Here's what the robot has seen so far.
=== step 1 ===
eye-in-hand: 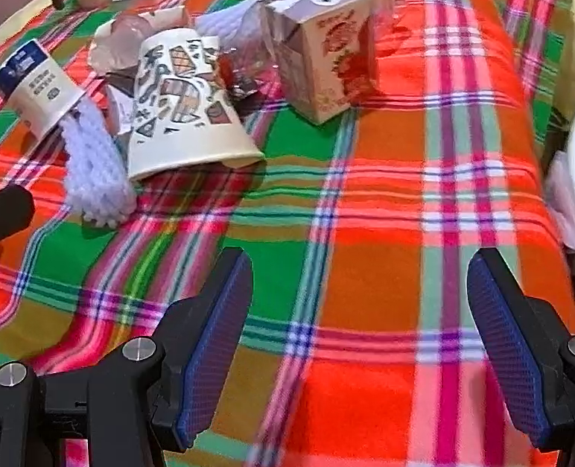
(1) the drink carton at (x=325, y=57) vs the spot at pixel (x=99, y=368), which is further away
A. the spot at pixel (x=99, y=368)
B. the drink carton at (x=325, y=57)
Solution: B.
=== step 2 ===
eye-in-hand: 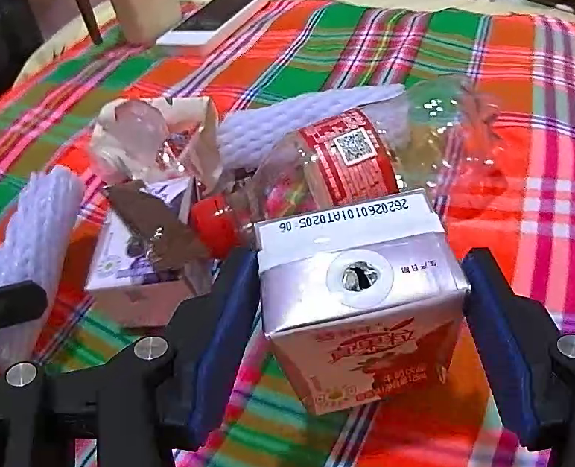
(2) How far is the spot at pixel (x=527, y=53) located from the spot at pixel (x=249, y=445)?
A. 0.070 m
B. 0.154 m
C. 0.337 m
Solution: C.
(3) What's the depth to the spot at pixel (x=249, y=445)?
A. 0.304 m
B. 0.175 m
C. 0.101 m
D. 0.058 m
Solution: B.
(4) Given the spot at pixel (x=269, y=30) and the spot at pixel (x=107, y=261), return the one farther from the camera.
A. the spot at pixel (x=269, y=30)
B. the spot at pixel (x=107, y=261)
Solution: A.
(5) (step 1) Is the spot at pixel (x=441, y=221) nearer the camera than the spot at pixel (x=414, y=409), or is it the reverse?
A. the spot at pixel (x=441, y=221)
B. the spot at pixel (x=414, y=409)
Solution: B.
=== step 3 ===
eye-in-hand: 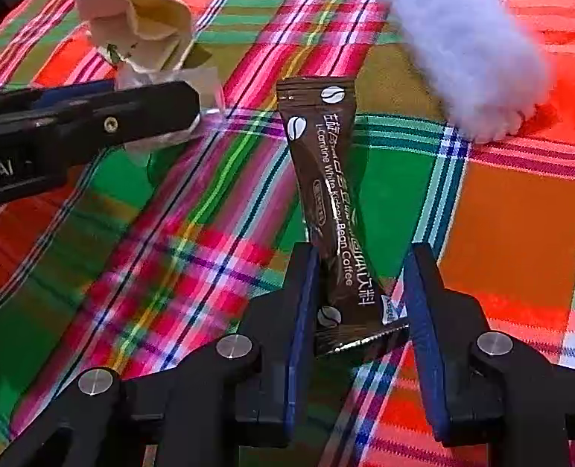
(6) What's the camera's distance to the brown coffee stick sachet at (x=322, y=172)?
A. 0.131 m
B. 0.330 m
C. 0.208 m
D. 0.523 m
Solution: A.
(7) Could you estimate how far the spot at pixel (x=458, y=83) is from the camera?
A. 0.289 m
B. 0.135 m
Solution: B.
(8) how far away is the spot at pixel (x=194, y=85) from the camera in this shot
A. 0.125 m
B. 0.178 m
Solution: B.
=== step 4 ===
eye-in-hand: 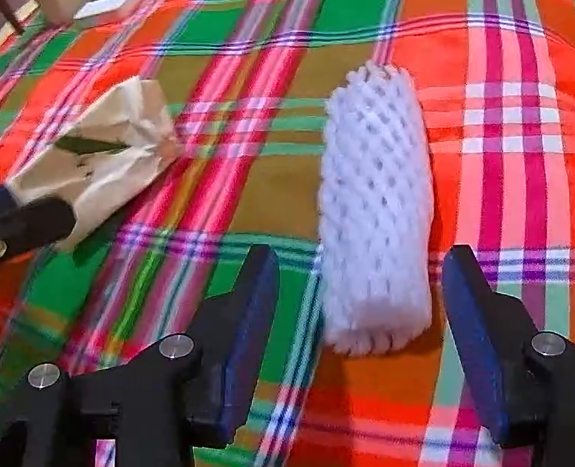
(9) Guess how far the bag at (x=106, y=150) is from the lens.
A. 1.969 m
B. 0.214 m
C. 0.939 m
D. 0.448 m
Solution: B.
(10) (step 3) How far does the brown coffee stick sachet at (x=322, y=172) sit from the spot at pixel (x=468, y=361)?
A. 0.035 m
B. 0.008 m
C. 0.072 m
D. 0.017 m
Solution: C.
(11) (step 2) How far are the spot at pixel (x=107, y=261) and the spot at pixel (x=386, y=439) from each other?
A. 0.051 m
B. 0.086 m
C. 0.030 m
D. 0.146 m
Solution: D.
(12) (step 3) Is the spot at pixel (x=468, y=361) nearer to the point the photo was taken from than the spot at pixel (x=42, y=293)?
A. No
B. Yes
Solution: B.
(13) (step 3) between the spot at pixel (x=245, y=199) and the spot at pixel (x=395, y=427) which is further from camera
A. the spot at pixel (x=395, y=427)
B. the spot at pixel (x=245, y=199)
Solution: B.
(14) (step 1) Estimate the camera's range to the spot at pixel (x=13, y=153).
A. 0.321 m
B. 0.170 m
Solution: A.
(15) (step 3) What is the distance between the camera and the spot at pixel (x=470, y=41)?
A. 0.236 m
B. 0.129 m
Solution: B.
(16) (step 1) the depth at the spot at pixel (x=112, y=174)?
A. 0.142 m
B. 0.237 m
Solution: B.
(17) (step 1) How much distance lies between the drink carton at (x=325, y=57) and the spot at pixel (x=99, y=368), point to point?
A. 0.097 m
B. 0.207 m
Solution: B.
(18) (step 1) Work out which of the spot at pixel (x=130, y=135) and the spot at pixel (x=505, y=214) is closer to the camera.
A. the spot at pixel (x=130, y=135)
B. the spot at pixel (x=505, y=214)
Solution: B.
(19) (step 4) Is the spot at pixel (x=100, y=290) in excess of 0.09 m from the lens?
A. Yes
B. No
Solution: A.
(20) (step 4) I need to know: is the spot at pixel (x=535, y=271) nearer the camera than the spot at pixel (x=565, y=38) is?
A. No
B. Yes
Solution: B.
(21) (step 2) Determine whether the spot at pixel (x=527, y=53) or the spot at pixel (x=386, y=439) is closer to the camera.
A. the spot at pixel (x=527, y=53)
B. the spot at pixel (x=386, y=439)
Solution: B.
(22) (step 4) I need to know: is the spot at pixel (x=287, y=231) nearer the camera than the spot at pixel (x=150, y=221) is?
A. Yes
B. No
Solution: A.
